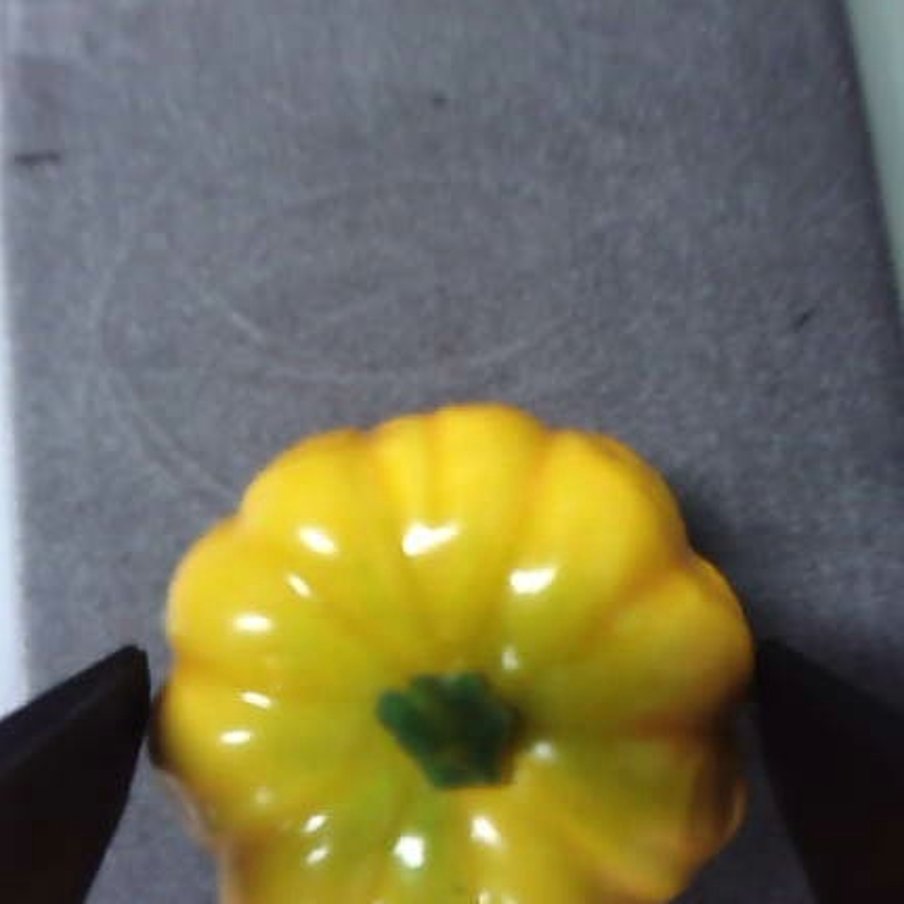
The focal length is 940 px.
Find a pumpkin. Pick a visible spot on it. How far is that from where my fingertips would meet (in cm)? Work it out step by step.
Where the fingertips would meet: at (458, 675), depth ≈ 12.3 cm
Pumpkin: at (477, 556), depth ≈ 11.0 cm
Ahead = object depth - fingertip depth = 11.0 - 12.3 = -1.3 cm
Right of the fingertips ≈ 0.2 cm
Down from the fingertips ≈ -1.7 cm
Total distance = sqrt(ahead^2 + right^2 + down^2) = sqrt((-1.3)^2 + 0.2^2 + (-1.7)^2) = 2.1 cm
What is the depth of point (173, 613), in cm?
11.7
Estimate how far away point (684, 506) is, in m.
0.167
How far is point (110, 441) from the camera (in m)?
0.171
